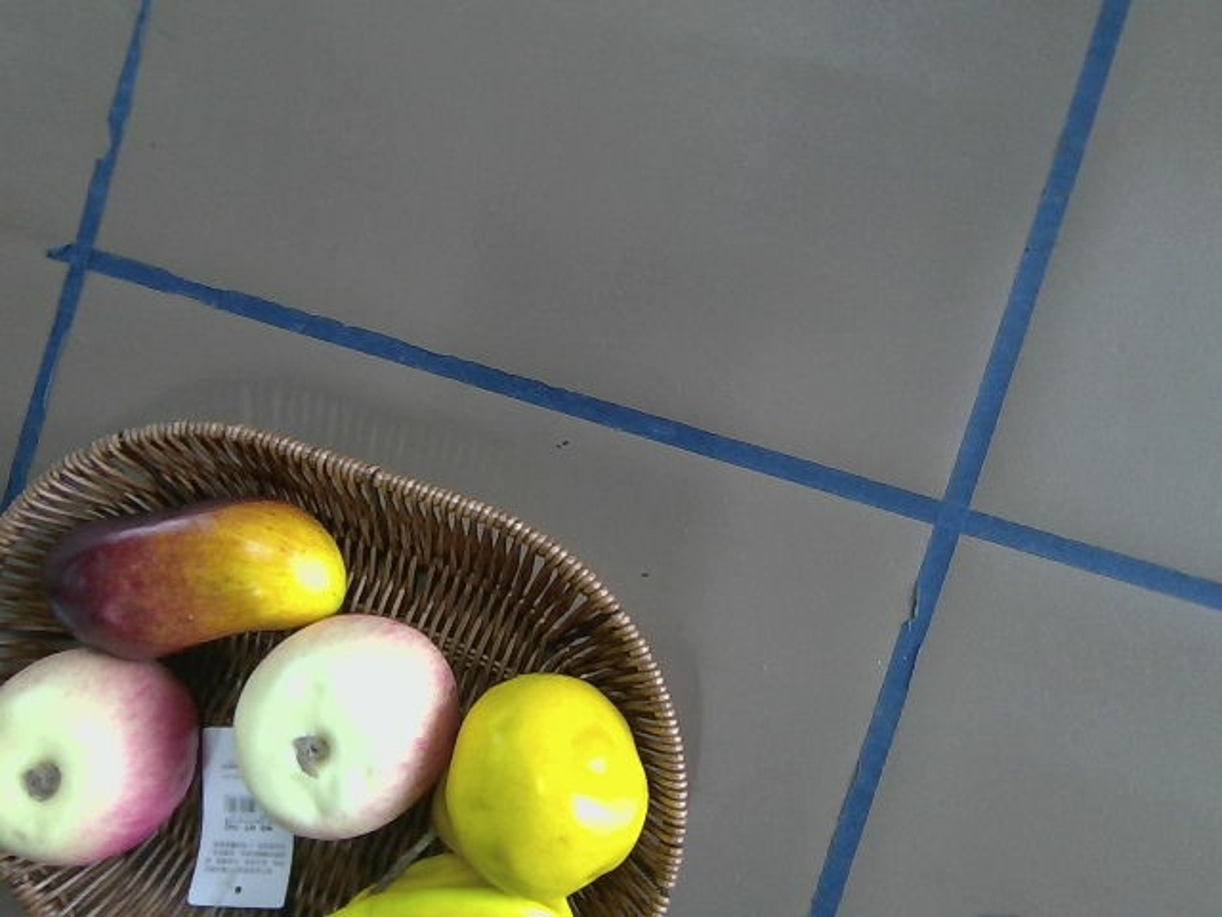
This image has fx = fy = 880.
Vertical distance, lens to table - 36.5 centimeters.
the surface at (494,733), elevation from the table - 6.9 centimeters.
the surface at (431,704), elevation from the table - 5.6 centimeters.
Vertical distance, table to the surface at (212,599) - 6.1 centimeters.
